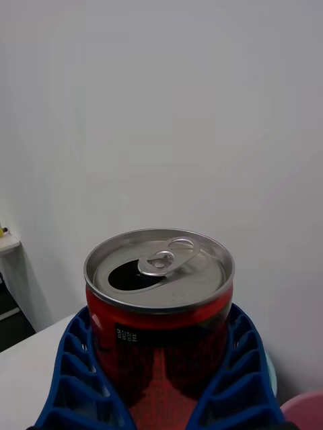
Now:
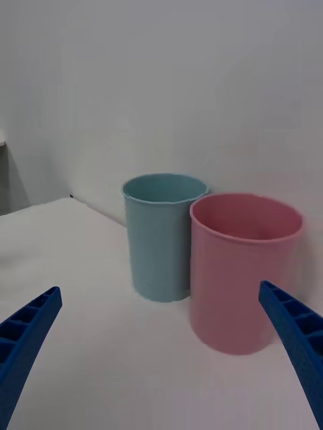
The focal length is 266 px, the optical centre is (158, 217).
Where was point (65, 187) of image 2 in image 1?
[76, 298]
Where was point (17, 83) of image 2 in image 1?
[22, 187]
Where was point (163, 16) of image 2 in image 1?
[158, 108]
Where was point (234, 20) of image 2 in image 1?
[271, 101]
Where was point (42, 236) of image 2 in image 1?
[37, 396]
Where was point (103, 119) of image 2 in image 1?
[105, 230]
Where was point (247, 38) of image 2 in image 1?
[303, 126]
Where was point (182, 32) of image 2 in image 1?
[188, 126]
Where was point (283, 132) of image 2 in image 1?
out of view
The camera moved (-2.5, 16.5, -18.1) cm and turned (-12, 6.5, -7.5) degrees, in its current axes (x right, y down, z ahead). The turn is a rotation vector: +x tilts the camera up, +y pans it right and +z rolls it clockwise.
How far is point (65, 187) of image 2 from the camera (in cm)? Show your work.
Same point in image 1: (76, 298)
Lens distortion: small
Without the rotation = (76, 298) rotated by (12, -6.5, 7.5) degrees = (39, 229)
Shift in y = 229 - 187 = 42 px
Pixels from centre = 229 - 217 = 12 px
Depth = (focal length × move down - pixels from centre × move ahead) / shift = (266 × 16.5 - 12 × (-18.1)) / 42 = (4389 - (-217.2)) / 42 = 4606.2 / 42 = 109.7 cm
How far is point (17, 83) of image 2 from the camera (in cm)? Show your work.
Same point in image 1: (22, 187)
Lens distortion: small
Without the rotation = (22, 187) rotated by (12, -6.5, 7.5) degrees = (-18, 102)
Shift in x = -18 - 17 = -35 px
Pixels from centre = -18 - 158 = -176 px
Depth = (focal length × move right - pixels from centre × move ahead) / shift = (266 × (-2.5) - (-176) × (-18.1)) / (-35) = (-665 - 3185.6) / (-35) = -3850.6 / (-35) = 110.0 cm
